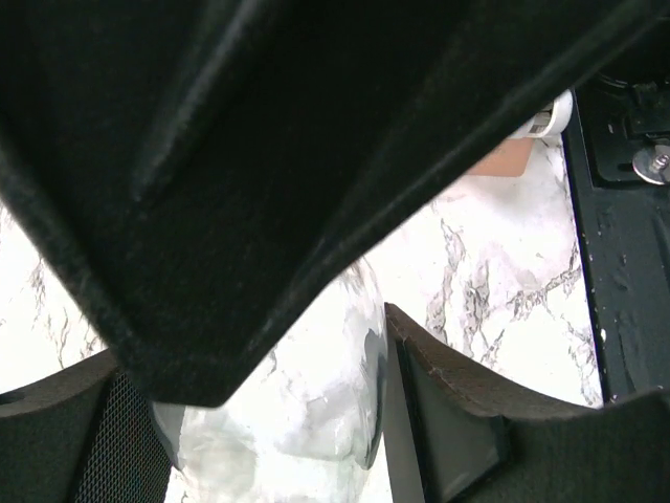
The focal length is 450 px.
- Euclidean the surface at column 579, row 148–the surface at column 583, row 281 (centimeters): 9.9
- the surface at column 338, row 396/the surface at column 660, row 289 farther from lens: surface at column 660, row 289
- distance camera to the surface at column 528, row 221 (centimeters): 30.3
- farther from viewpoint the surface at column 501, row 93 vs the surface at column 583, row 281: surface at column 583, row 281
